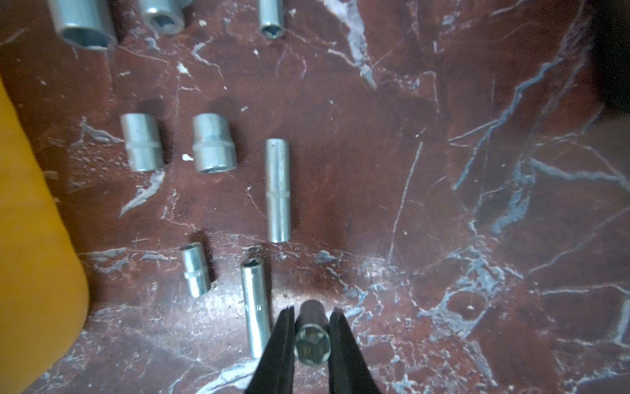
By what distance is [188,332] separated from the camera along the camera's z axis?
0.418 ft

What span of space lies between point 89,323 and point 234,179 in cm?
11.8

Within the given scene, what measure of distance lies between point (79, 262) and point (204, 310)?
0.227 feet

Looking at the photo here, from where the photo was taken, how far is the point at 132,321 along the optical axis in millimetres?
127

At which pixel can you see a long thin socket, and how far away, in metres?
(255, 307), 0.114 metres

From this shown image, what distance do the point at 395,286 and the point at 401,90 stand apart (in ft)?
0.32

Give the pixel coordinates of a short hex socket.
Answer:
(311, 338)

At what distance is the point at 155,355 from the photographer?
13.0cm

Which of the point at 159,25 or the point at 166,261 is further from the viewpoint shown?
the point at 166,261

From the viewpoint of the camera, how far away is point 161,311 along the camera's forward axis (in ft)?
0.41

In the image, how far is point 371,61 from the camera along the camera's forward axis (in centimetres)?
10.8

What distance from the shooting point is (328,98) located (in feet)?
0.36

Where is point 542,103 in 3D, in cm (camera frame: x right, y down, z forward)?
(11.5, -4.2, 10.9)

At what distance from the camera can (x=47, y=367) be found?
105mm

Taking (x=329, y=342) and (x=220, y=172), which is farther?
(x=220, y=172)

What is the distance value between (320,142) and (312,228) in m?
0.04

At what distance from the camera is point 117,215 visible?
119 millimetres

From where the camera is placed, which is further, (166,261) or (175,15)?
(166,261)

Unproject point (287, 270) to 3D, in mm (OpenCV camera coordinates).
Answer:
(-13, 39, 122)
